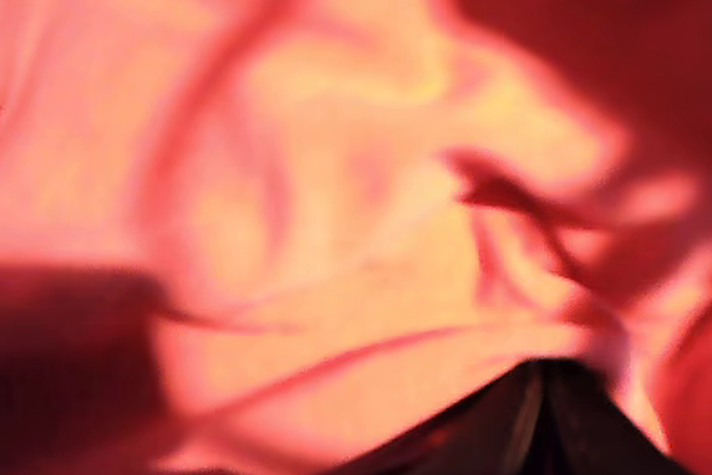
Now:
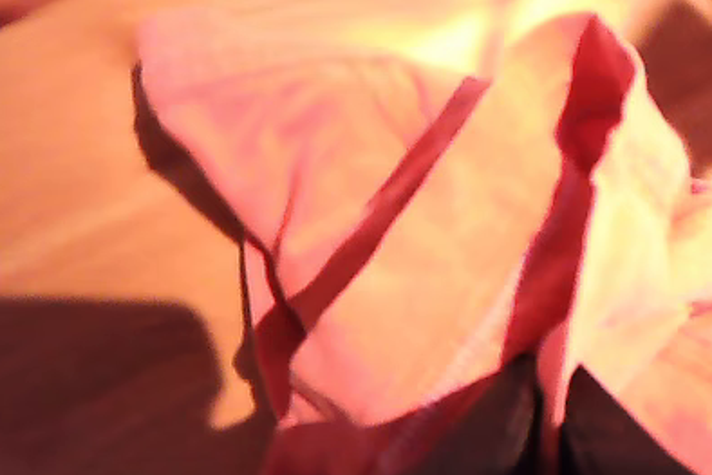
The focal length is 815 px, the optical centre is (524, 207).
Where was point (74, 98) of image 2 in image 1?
out of view
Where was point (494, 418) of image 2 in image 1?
on the gripper
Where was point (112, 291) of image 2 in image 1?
out of view
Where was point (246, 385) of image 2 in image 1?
out of view
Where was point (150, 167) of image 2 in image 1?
out of view
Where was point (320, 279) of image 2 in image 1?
out of view
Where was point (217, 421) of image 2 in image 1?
out of view
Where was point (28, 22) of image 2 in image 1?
out of view
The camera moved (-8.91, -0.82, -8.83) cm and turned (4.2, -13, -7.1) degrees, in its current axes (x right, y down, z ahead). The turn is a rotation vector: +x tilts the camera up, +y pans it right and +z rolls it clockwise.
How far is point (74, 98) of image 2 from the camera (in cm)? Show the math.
Match in image 1: out of view, so can't triangulate
Depth: about 20.0 cm
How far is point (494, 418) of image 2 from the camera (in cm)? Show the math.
Match in image 1: it moves with the camera, so can't triangulate
Depth: about 10.6 cm
